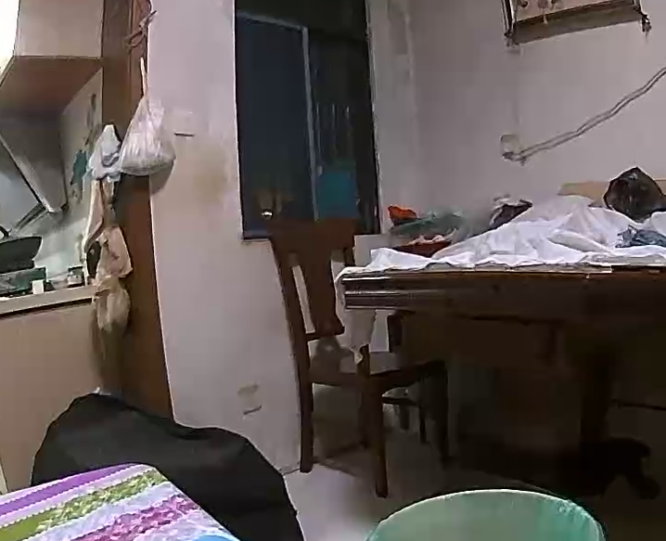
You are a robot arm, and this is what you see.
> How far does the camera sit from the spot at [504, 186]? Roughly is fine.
The distance between the lens and the spot at [504, 186] is 2.32 m.
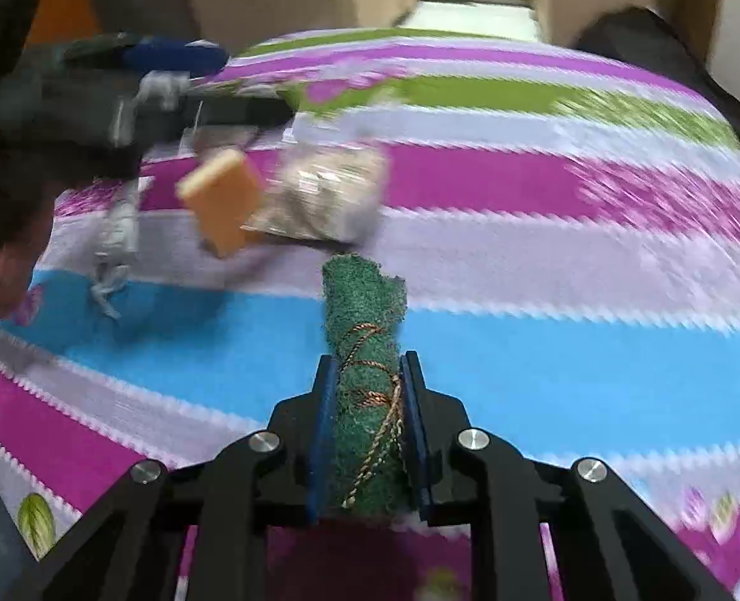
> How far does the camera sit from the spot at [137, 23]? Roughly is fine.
The distance between the lens and the spot at [137, 23] is 0.64 m.
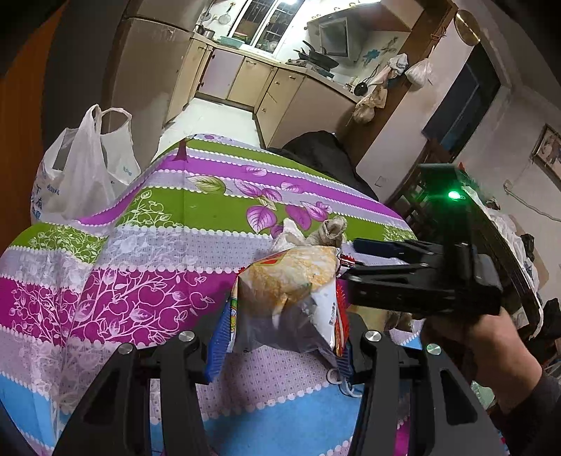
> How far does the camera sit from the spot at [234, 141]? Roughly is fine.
The distance between the lens and the spot at [234, 141] is 0.39 m.
